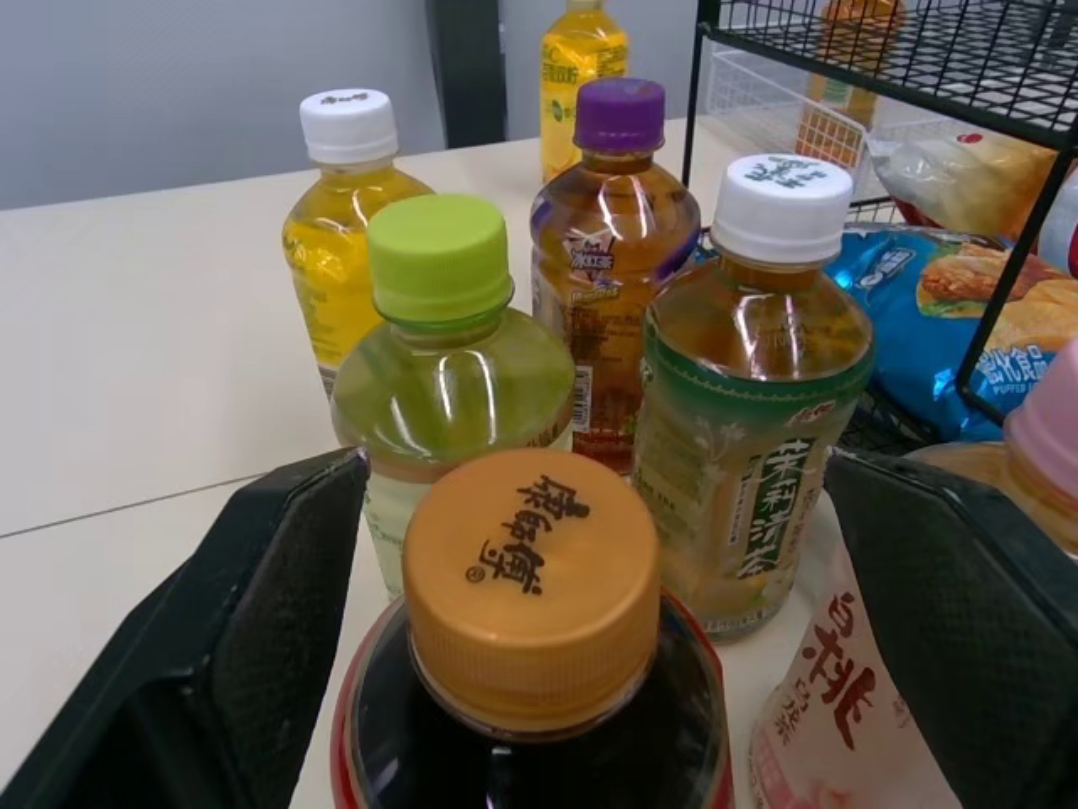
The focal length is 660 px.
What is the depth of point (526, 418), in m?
0.15
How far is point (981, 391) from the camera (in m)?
0.20
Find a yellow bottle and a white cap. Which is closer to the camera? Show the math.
Yellow bottle: at (585, 46), depth ≈ 44.3 cm
White cap: at (784, 203), depth ≈ 14.7 cm
Comparison: 14.7 < 44.3
Closer: white cap
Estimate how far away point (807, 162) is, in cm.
16.0
